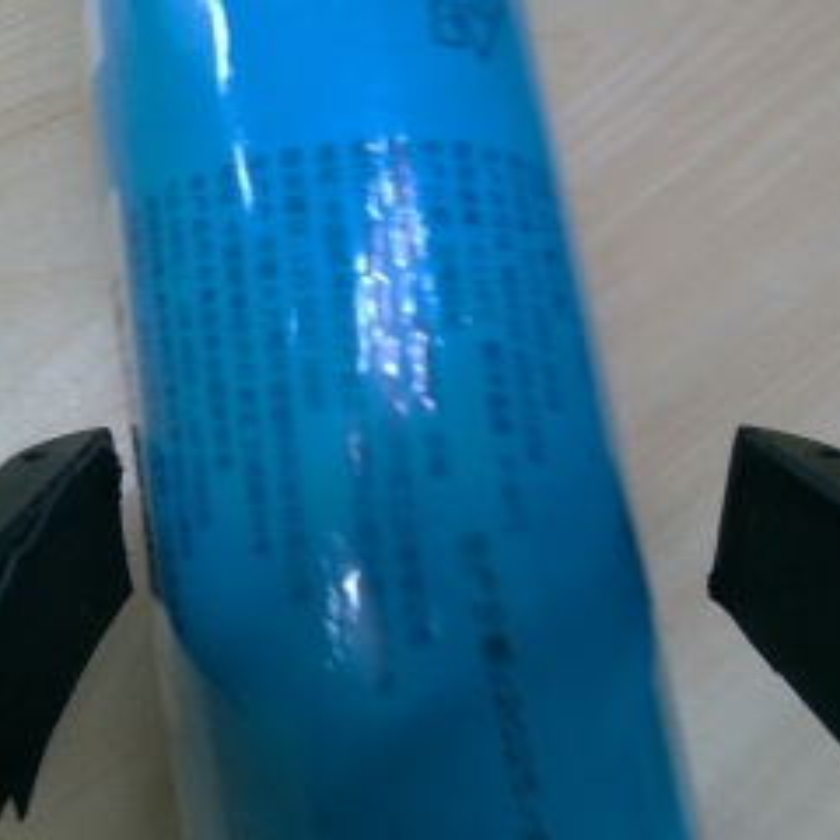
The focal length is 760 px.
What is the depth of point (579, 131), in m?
0.149
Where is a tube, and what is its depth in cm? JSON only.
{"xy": [376, 390], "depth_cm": 6.9}
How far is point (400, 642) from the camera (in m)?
0.066
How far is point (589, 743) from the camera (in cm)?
7.0
